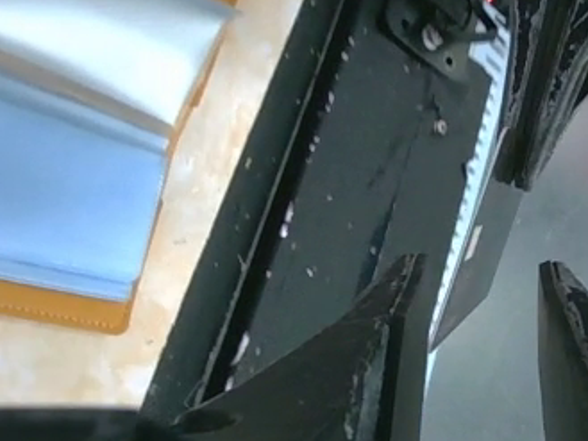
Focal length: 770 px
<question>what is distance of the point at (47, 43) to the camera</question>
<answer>30.3 centimetres</answer>
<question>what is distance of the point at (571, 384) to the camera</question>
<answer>9.4 centimetres</answer>
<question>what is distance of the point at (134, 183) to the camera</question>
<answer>33.2 centimetres</answer>
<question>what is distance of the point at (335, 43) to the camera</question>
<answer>42.1 centimetres</answer>
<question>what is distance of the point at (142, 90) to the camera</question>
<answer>32.8 centimetres</answer>
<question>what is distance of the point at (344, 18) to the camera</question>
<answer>42.3 centimetres</answer>
